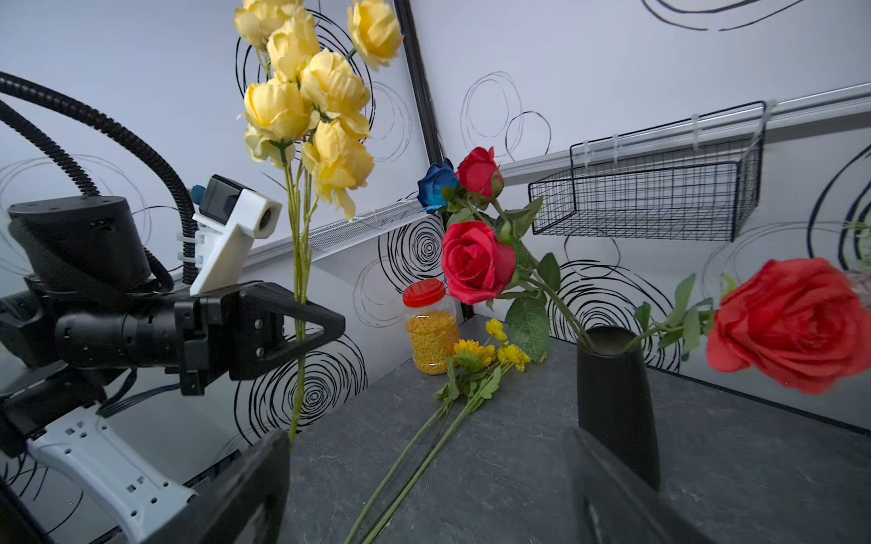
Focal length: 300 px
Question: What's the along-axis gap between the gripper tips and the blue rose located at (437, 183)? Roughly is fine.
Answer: Around 32 cm.

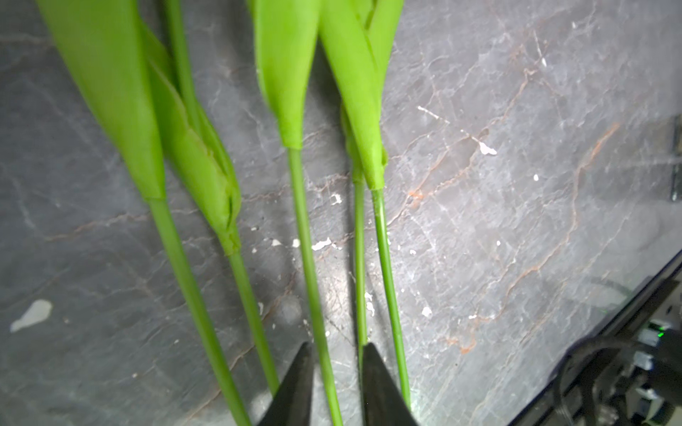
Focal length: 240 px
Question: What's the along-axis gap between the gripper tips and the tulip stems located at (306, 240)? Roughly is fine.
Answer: Around 3 cm.

